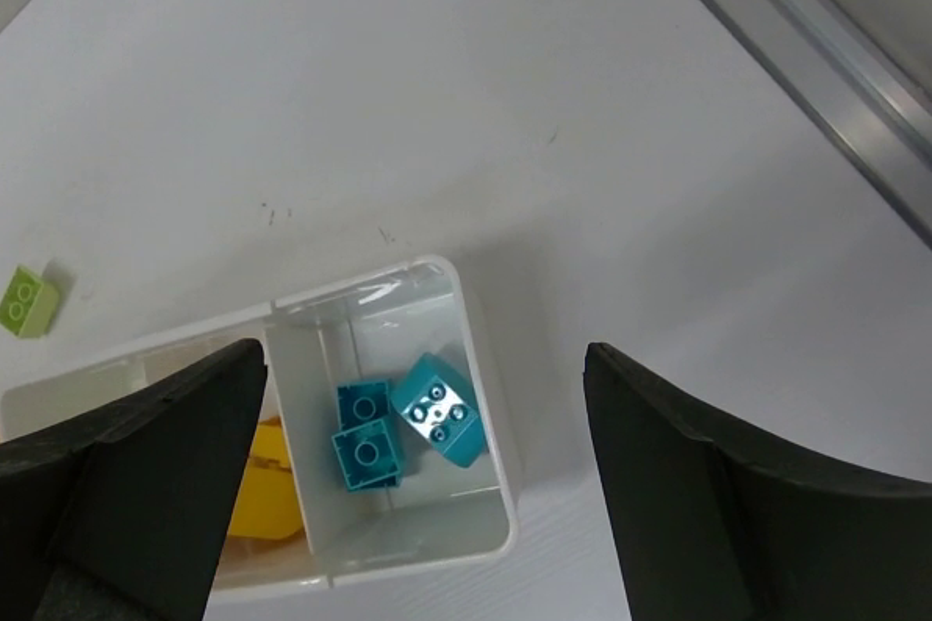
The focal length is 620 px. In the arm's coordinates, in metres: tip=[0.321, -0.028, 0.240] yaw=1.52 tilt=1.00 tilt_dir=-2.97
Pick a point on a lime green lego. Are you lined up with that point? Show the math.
Lime green lego: at (30, 301)
Going straight down, the gripper lands at: (563, 343)
Offset right in the picture ≈ -0.397 m
Offset up in the picture ≈ 0.028 m
Picture right, in the arm's axes = (cos(yaw), sin(yaw)) = (cos(1.52), sin(1.52)) = (0.051, 0.999)
Picture up, in the arm's axes = (-sin(yaw), cos(yaw)) = (-0.999, 0.051)
Move = offset right × picture right + offset up × picture up = -0.397 × (0.051, 0.999) + 0.028 × (-0.999, 0.051) = (-0.048, -0.395) m
Goal = tip + move = (0.321, -0.028) + (-0.048, -0.395) = (0.273, -0.423) m
Length of the move = √((-0.048)² + (-0.395)²) = 0.398 m
Lined up (within 0.02 m)? 0.398 ≥ 0.02, so no
